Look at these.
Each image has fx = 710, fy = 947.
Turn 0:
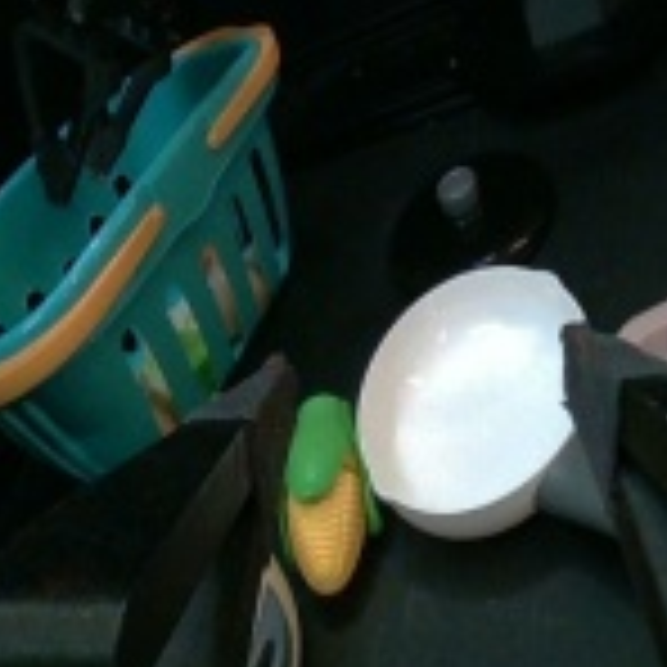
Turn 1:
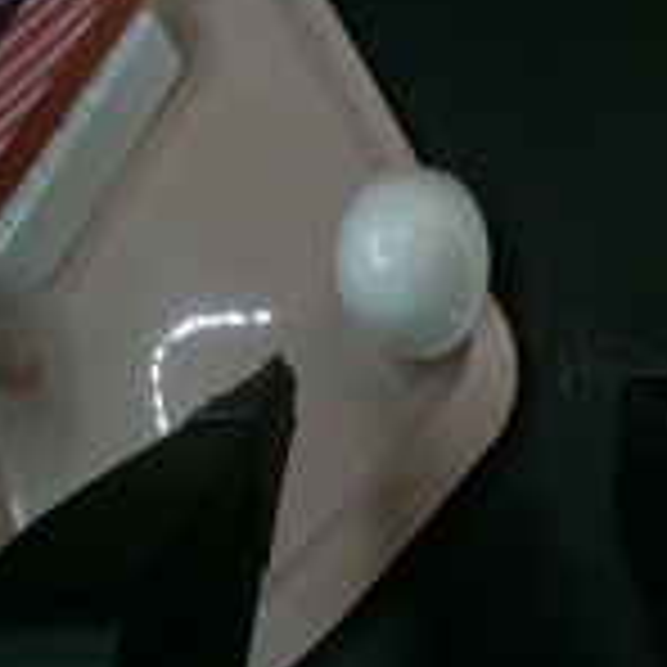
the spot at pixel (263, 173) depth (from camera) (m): 0.216
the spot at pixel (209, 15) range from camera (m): 0.232
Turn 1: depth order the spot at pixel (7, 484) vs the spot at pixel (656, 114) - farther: spot at pixel (7, 484)
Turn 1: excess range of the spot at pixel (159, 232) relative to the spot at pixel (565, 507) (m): 0.043
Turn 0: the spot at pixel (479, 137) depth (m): 0.496
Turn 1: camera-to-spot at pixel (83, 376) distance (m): 0.221
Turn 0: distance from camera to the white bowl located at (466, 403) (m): 0.349
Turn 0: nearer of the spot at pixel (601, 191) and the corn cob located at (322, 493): corn cob located at (322, 493)
